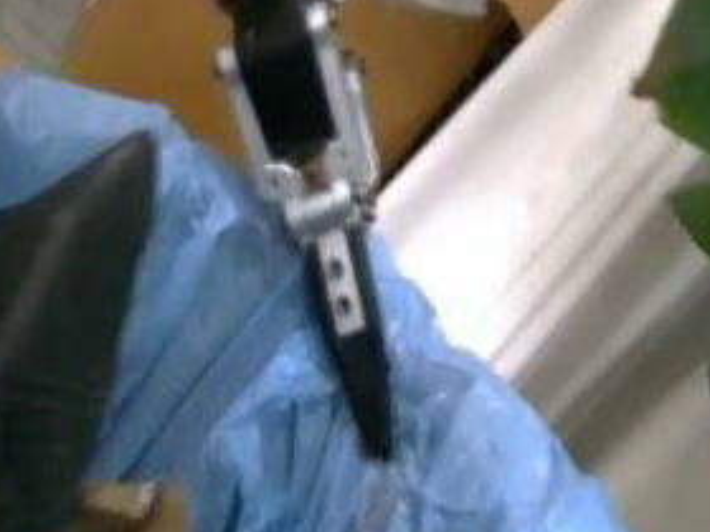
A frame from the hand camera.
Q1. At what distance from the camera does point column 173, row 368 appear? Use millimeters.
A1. 308 mm.

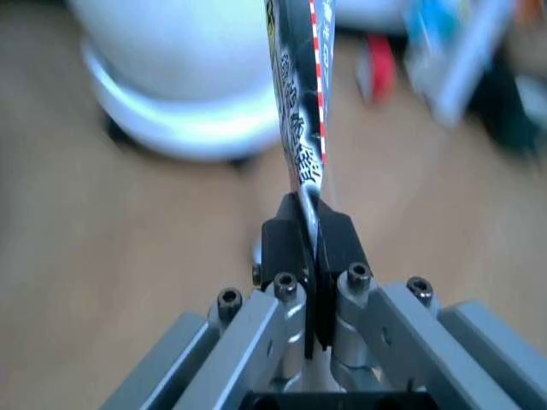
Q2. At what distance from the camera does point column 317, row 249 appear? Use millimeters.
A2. 107 mm.

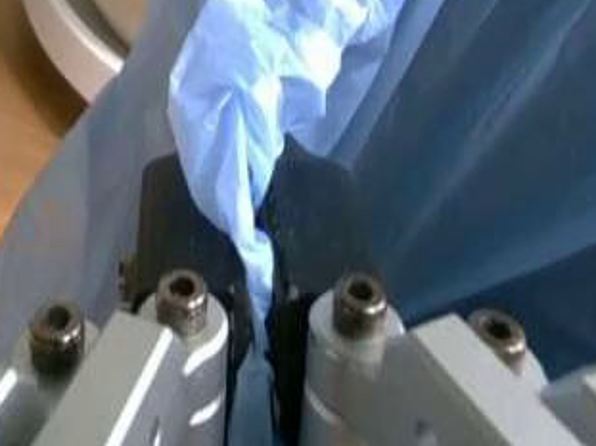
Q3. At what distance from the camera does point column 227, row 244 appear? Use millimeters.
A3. 102 mm.

